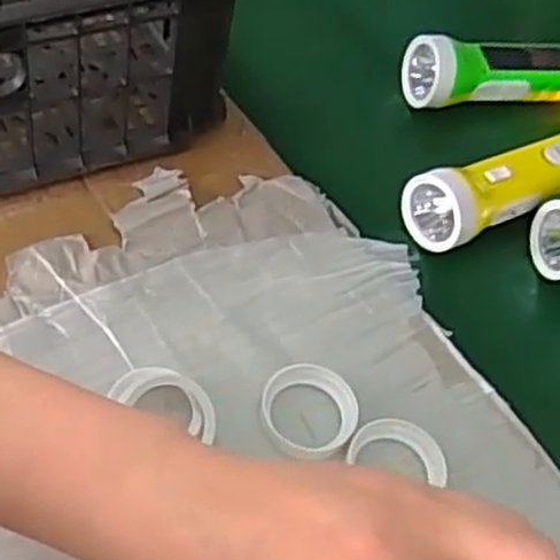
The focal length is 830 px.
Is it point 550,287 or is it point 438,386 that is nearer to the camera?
point 438,386

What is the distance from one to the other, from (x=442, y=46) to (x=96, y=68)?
0.803 feet

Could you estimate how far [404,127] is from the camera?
65.3 centimetres

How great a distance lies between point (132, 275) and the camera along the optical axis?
1.644 feet

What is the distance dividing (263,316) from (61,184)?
15.9cm

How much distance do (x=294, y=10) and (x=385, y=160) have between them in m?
0.23

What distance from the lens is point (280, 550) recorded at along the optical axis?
0.744ft

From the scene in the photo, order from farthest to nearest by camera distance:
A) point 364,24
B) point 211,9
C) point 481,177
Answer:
point 364,24, point 481,177, point 211,9

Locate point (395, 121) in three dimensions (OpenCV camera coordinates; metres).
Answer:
(0.087, -0.121, 0.651)

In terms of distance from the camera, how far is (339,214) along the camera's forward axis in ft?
1.82

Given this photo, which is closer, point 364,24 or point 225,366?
point 225,366

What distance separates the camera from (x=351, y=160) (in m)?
0.67

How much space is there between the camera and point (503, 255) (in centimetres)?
57.4

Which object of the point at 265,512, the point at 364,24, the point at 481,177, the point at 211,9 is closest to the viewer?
the point at 265,512

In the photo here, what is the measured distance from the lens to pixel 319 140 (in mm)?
668

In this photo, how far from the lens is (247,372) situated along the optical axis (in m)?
0.48

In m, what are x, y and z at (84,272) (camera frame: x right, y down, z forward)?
(-0.119, -0.004, 0.496)

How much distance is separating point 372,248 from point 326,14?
1.202 feet

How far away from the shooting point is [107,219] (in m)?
0.52

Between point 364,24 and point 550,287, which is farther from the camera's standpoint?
point 364,24

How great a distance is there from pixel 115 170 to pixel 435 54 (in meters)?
0.24

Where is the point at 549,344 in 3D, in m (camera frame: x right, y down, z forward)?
(0.177, 0.044, 0.569)

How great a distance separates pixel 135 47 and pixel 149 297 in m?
0.22
